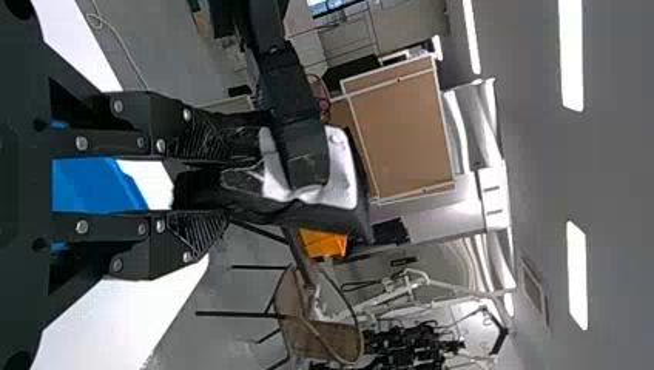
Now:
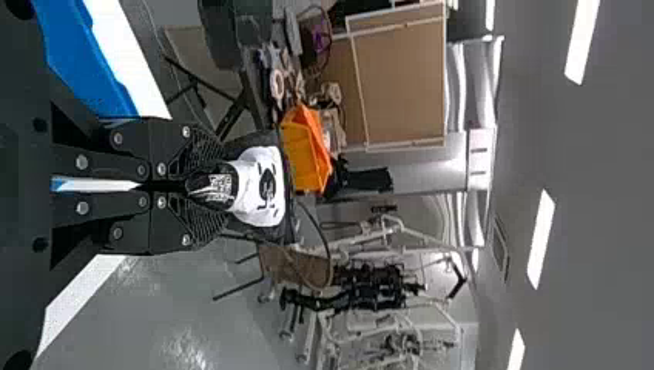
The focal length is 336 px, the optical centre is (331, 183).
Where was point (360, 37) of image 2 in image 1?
[356, 97]
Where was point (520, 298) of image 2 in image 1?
[569, 342]
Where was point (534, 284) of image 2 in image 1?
[581, 325]
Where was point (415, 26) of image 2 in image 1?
[408, 80]
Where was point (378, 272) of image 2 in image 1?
[410, 332]
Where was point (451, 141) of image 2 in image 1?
[461, 183]
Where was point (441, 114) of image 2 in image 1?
[447, 159]
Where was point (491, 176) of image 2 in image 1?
[509, 213]
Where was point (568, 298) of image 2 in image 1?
[627, 339]
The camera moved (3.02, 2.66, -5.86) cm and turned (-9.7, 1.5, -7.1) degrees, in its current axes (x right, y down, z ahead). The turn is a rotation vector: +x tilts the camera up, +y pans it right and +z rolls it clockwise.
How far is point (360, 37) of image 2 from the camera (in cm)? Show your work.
Same point in image 1: (356, 97)
Lens distortion: small
Corrected for the turn = (356, 97) rotated by (9.7, -1.5, 7.1) degrees = (363, 37)
Shift in x = 363 - 360 = 3 px, too small to triangulate
Depth ≈ 330.6 cm
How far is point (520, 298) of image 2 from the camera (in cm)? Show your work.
Same point in image 1: (569, 342)
Lens distortion: small
Corrected for the turn = (569, 342) rotated by (9.7, -1.5, 7.1) degrees = (525, 300)
Shift in x = 525 - 520 = 5 px, too small to triangulate
Depth ≈ 438.7 cm
